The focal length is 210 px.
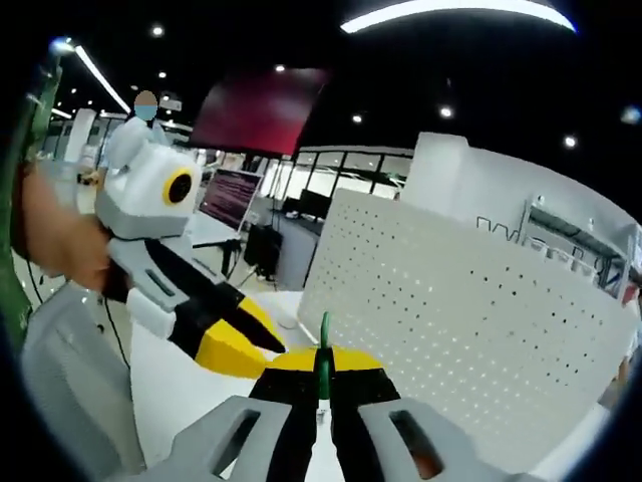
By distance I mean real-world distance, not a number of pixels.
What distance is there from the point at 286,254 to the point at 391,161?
2.68 m

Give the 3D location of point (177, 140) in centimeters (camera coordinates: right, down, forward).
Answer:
(-428.5, -315.1, 446.4)

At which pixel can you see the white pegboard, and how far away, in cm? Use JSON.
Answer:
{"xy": [471, 311], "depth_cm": 24.7}

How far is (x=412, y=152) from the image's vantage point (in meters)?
3.38

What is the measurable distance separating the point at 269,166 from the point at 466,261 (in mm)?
6234

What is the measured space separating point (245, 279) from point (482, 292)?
242.0 cm

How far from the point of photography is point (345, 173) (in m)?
4.50

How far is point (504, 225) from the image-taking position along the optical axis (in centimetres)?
184.2

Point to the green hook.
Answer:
(324, 334)

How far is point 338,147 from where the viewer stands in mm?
4666

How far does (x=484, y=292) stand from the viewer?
23.7 centimetres

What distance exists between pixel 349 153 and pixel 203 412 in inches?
194.73

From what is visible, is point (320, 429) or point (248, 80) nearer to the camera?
point (320, 429)

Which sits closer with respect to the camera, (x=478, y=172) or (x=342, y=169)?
(x=478, y=172)

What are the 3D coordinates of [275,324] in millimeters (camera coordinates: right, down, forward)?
(-127, 199, 517)

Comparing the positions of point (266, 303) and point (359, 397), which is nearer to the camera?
point (359, 397)

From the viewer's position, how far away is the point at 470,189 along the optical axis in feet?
7.15

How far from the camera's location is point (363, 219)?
1.387ft

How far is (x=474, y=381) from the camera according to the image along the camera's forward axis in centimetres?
21.5
